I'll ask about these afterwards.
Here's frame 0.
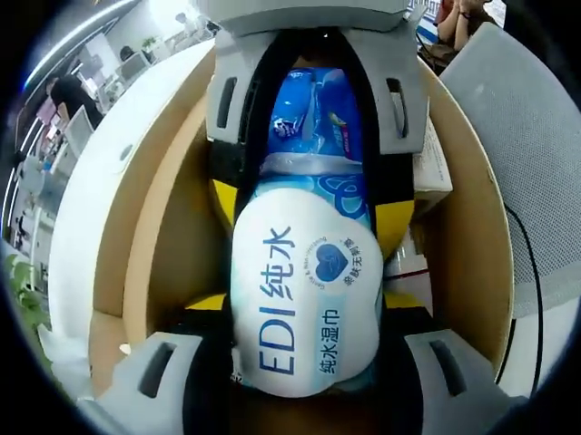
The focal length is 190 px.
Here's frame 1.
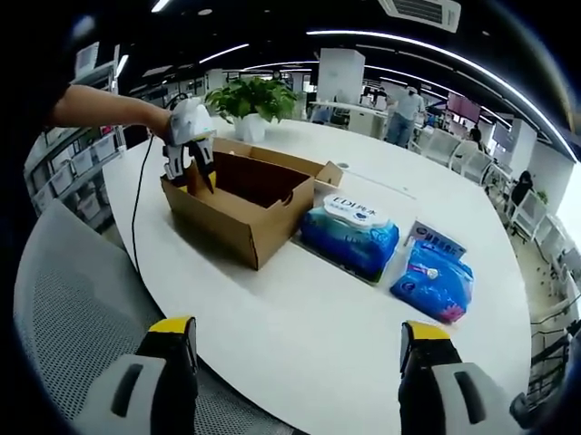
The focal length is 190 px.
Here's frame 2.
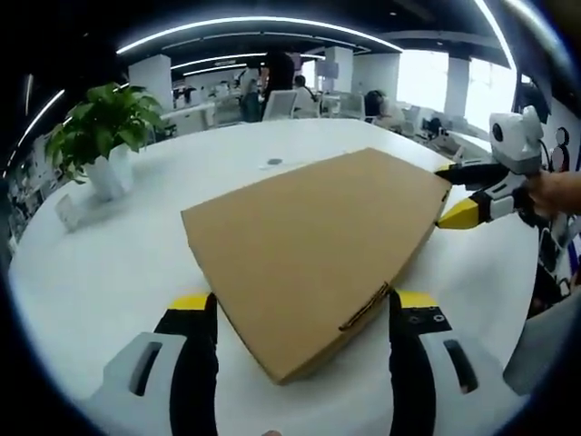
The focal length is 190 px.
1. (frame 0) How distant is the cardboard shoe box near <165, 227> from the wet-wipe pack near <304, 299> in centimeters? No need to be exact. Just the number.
7
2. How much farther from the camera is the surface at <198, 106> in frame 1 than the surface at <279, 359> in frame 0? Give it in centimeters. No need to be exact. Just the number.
16
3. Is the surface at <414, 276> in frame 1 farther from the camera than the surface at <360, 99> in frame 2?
No.
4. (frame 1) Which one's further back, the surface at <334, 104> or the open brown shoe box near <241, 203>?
surface at <334, 104>
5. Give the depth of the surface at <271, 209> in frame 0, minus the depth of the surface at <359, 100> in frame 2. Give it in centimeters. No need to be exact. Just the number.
-244
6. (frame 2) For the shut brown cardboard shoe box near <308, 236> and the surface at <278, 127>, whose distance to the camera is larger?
surface at <278, 127>
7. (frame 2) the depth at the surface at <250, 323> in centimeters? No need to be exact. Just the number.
8
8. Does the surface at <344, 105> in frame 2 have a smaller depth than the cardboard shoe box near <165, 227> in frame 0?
No.
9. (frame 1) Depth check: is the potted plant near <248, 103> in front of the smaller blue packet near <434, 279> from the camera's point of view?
No.
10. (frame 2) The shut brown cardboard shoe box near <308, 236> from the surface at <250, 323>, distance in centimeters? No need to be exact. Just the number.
7
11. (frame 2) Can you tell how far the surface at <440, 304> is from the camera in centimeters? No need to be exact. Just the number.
16
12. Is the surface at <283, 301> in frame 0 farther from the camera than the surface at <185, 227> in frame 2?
No.
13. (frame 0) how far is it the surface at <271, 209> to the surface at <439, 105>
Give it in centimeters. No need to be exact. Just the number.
14
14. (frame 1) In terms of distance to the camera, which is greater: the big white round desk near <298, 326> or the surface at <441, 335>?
big white round desk near <298, 326>
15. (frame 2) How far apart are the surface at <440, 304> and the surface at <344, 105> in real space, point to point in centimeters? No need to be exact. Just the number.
332
